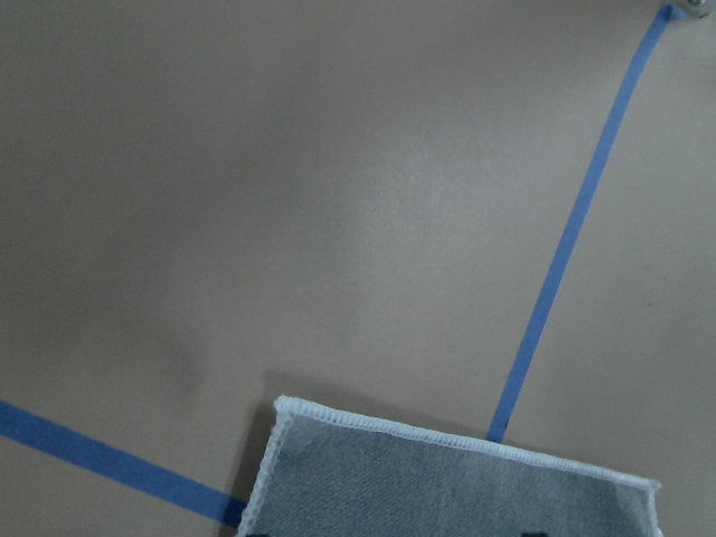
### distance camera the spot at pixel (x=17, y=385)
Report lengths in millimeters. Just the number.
177

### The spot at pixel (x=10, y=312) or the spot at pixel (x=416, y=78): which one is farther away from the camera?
spot at pixel (x=416, y=78)

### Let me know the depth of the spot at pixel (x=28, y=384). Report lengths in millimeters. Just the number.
179

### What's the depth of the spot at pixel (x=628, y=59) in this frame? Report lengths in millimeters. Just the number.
308

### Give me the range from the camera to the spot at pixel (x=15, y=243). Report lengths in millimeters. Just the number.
179

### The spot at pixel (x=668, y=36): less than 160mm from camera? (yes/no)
no

